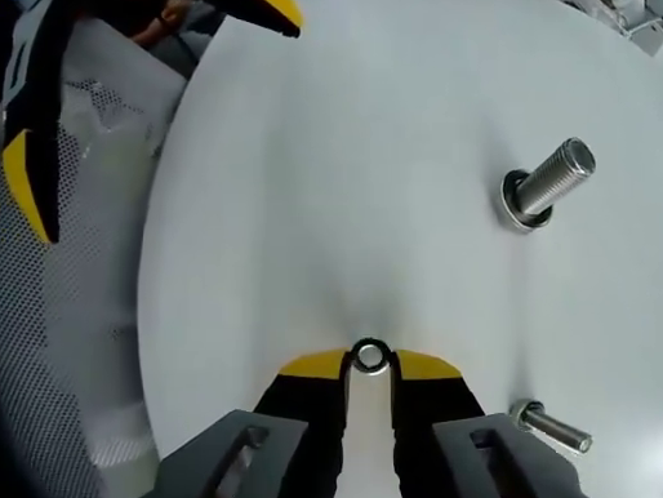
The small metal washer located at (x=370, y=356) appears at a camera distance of 12 cm.
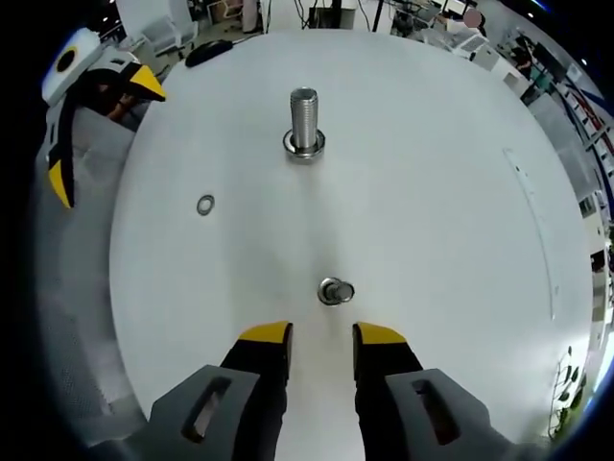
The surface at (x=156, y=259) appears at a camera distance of 14 cm.
